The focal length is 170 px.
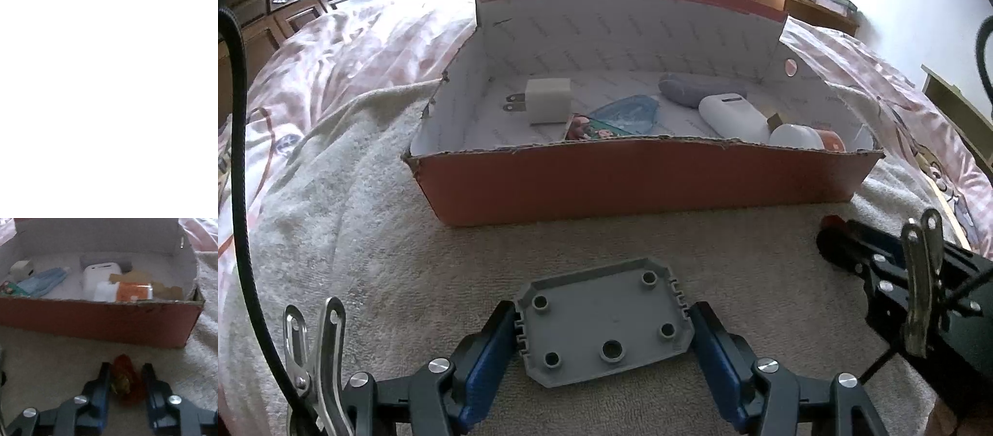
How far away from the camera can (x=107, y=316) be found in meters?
0.116

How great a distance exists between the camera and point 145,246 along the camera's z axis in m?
0.227

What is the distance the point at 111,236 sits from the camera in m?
0.227

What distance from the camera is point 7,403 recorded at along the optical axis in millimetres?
116

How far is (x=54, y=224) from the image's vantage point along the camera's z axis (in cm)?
22.3

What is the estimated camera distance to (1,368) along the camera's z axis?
0.136 m

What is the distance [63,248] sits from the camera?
25.9cm

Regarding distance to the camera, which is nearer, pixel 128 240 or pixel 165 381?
pixel 165 381

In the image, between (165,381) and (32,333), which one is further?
(32,333)

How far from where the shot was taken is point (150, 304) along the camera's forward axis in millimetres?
101

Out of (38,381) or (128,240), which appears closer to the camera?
(38,381)

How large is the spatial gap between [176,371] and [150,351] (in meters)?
0.028

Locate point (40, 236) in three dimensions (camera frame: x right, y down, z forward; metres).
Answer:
(-0.124, -0.156, 0.244)

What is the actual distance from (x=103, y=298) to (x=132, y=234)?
0.152 m

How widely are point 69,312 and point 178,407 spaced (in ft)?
0.311

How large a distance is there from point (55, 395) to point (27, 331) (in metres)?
0.078

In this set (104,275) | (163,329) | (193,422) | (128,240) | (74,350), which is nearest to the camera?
(193,422)

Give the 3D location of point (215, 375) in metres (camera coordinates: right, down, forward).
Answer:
(0.086, 0.041, 0.113)

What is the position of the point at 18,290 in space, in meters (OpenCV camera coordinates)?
(-0.104, -0.040, 0.166)

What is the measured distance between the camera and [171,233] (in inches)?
7.78

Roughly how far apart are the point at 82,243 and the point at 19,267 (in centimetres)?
10.7

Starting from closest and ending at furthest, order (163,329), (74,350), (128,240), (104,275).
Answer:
1. (163,329)
2. (74,350)
3. (104,275)
4. (128,240)

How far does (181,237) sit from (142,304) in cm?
14.7
